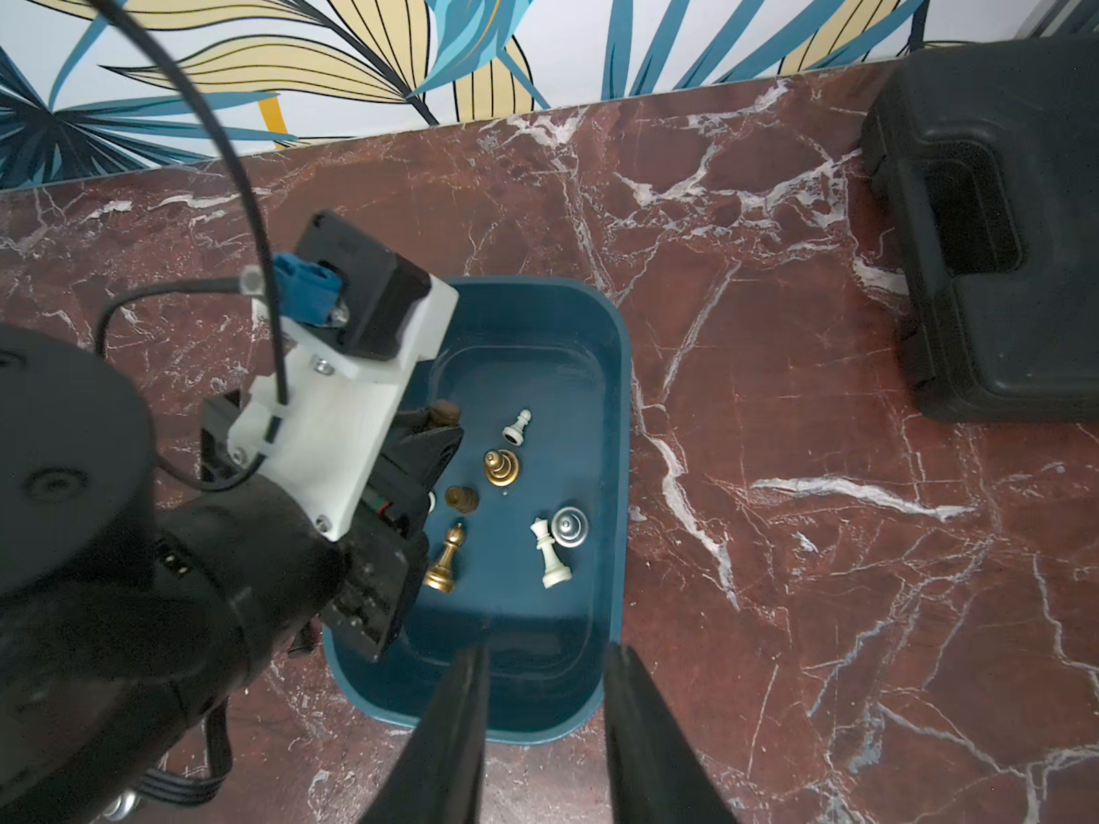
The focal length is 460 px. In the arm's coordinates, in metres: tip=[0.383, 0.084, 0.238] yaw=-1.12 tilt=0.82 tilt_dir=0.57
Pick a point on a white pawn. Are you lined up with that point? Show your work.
White pawn: pixel (556, 573)
Going straight down, the gripper lands at: (585, 614)
Error right in the image ~ -0.017 m
Error up in the image ~ 0.023 m
Image right, in the arm's axes = (cos(yaw), sin(yaw)) = (cos(-1.12), sin(-1.12)) = (0.436, -0.900)
Image up, in the arm's axes = (-sin(yaw), cos(yaw)) = (0.900, 0.436)
Move = error right * image right + error up * image up = -0.017 * (0.436, -0.900) + 0.023 * (0.900, 0.436) = (0.013, 0.025) m
Target = tip + move = (0.383, 0.084) + (0.013, 0.025) = (0.396, 0.109) m
Distance to move = sqrt(0.013**2 + 0.025**2) = 0.028 m
Lined up (within 0.02 m)? 0.028 >= 0.02, so no
